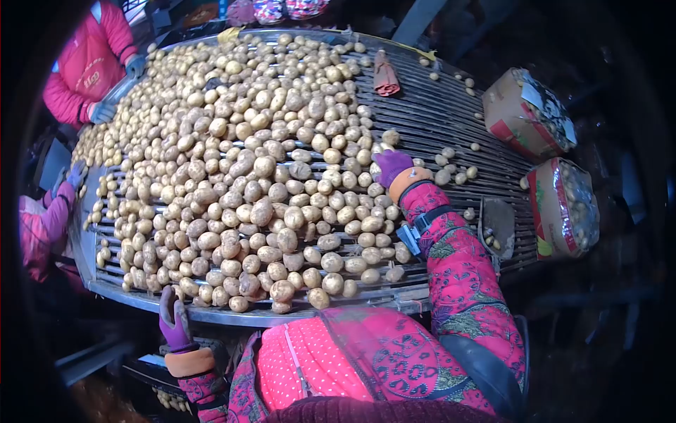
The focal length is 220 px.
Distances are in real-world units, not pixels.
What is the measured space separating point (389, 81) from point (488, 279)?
65.9 centimetres

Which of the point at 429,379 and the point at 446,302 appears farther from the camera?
the point at 446,302

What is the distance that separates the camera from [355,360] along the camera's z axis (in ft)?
0.60

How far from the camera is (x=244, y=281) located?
399 mm

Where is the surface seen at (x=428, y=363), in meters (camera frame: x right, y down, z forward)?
(0.070, 0.131, 0.149)

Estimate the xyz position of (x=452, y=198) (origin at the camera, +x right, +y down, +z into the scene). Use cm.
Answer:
(34.0, -5.2, 65.5)

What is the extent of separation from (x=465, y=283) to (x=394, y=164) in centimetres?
30.4

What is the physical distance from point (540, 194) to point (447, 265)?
0.78m

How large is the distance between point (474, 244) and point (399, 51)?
2.832 ft

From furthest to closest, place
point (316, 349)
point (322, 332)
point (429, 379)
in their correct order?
point (322, 332) > point (316, 349) > point (429, 379)

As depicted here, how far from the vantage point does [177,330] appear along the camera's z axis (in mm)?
252

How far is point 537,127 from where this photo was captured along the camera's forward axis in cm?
56.2

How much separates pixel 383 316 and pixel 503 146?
979mm

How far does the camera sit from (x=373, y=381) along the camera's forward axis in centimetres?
15.6

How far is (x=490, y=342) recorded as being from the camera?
15.8cm

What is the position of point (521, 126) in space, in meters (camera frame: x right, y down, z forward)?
(0.713, -0.364, 0.627)

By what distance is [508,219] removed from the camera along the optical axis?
628mm

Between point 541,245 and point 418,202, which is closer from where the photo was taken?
point 418,202

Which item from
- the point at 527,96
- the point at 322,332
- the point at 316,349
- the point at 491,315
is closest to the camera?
the point at 491,315

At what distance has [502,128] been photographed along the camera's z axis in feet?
2.32

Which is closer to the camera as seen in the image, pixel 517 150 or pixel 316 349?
pixel 316 349

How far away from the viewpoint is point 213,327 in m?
0.92

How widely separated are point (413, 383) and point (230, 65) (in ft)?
2.73
